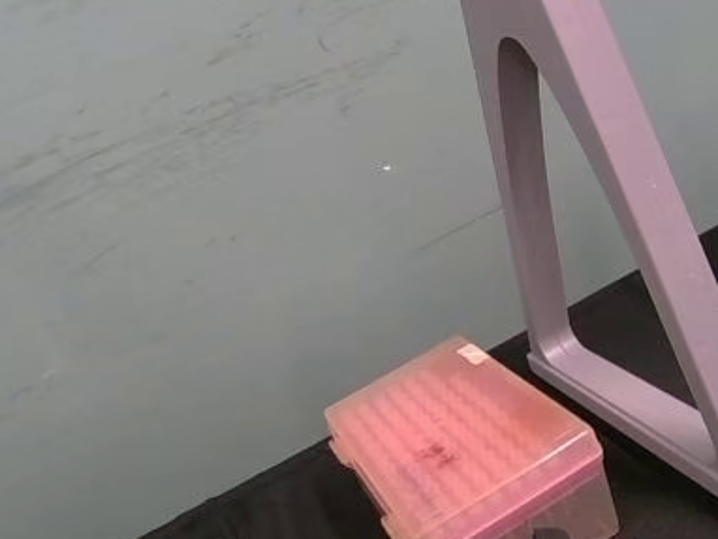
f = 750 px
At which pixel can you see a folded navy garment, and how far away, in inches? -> not visible
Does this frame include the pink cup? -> no
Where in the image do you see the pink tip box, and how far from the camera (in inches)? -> [470, 479], 11 inches
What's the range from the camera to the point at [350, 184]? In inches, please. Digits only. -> 28
